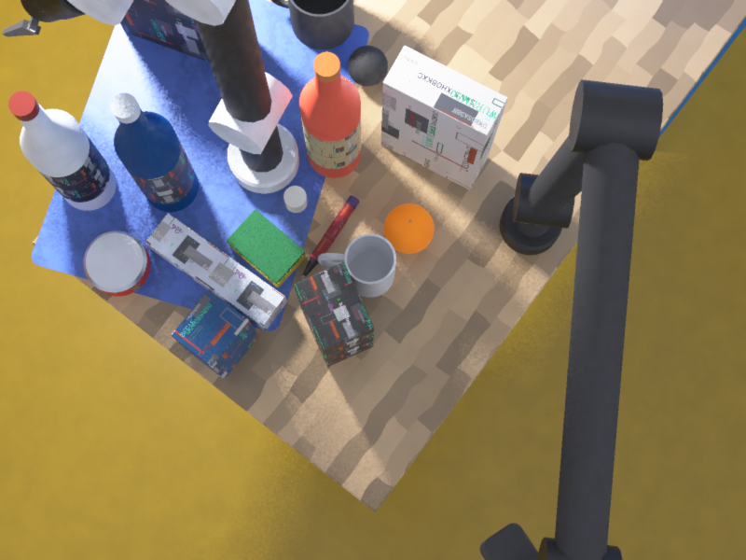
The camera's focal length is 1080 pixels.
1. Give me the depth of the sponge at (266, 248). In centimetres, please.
145 cm
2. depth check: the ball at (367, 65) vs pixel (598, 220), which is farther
the ball at (367, 65)
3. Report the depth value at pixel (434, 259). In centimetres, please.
148 cm
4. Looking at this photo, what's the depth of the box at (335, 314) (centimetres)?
131 cm
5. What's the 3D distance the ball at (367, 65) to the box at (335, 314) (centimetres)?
38 cm
